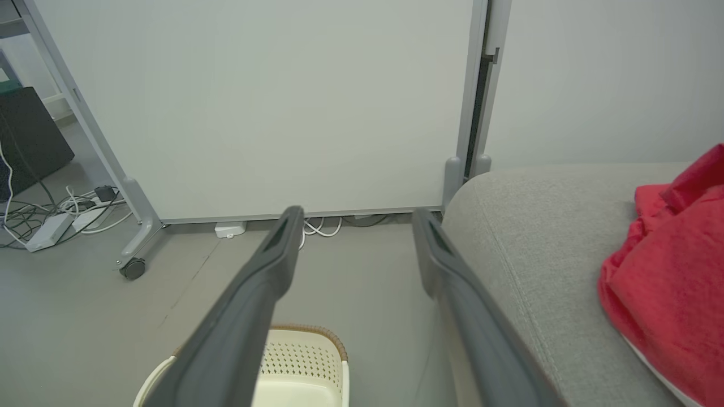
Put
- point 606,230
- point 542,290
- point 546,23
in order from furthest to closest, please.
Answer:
point 546,23 → point 606,230 → point 542,290

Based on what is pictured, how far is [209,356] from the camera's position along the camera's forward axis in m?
0.056

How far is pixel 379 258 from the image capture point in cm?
78.5

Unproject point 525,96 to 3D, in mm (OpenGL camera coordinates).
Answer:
(390, 244, -642)

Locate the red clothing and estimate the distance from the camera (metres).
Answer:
(667, 272), 0.190 metres

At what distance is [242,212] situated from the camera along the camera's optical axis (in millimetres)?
865

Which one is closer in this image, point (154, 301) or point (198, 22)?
point (198, 22)

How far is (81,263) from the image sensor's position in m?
0.863

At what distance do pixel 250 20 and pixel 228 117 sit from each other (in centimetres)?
23.3

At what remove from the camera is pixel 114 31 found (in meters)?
0.584

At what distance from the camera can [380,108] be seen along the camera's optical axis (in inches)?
26.42

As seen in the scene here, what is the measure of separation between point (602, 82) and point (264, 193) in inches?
35.52

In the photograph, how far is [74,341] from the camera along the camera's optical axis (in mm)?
629

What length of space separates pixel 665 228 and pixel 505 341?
0.259 meters

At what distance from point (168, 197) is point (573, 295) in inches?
38.99

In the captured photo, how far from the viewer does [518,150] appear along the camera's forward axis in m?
0.723

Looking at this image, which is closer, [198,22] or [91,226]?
[198,22]

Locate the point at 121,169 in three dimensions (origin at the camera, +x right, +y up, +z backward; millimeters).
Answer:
(-706, 91, -792)
